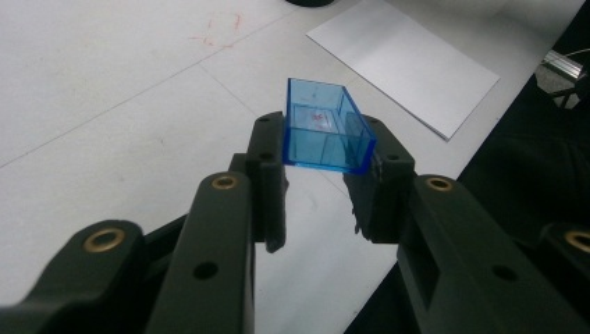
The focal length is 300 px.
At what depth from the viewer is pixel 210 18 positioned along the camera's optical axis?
0.849 feet

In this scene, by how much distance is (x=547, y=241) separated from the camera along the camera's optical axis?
63 millimetres

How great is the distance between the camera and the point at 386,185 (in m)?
0.09

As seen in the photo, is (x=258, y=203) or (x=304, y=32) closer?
(x=258, y=203)

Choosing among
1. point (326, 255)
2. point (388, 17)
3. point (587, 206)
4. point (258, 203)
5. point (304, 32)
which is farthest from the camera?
point (388, 17)

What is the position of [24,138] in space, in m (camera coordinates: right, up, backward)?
(-0.164, 0.017, -0.181)

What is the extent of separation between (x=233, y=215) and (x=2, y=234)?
0.16 metres

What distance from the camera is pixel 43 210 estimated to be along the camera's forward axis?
6.41 inches

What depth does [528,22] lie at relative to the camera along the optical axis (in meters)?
0.33

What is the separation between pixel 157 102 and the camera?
8.21 inches

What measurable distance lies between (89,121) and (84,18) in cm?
10.4

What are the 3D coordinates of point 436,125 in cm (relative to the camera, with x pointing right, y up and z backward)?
(11.0, 3.2, -23.5)

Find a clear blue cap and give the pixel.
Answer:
(324, 137)

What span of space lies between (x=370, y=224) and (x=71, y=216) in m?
0.16

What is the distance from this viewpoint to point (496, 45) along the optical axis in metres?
0.30

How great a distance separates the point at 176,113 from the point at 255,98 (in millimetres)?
57

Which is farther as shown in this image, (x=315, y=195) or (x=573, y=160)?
(x=573, y=160)

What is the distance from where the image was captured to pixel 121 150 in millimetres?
187
